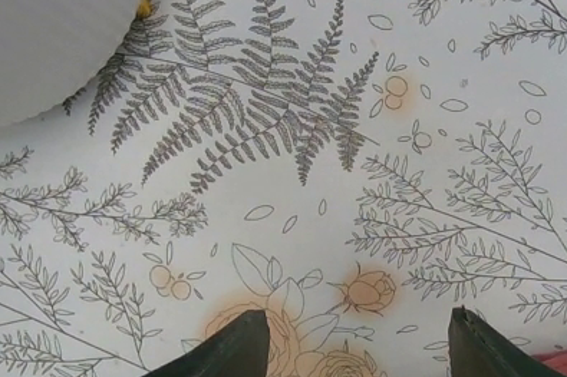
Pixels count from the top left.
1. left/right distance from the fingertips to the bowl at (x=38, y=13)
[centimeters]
9.4 cm left.
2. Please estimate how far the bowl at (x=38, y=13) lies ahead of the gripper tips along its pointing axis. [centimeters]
Approximately 7.7 cm.
